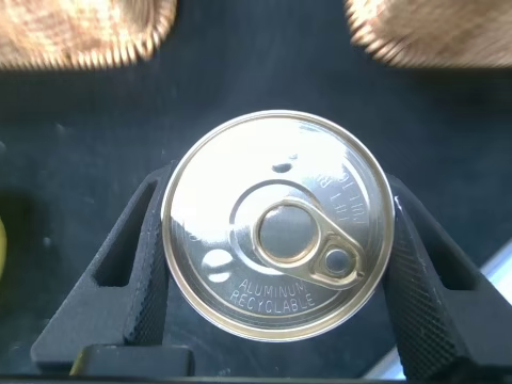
> how wide is the silver-topped drink can @ column 274, row 223, more than 3 cm?
Yes.
> what is distance of the silver-topped drink can @ column 274, row 223 to the camera
Give it in centimeters.
Roughly 10.3 cm.
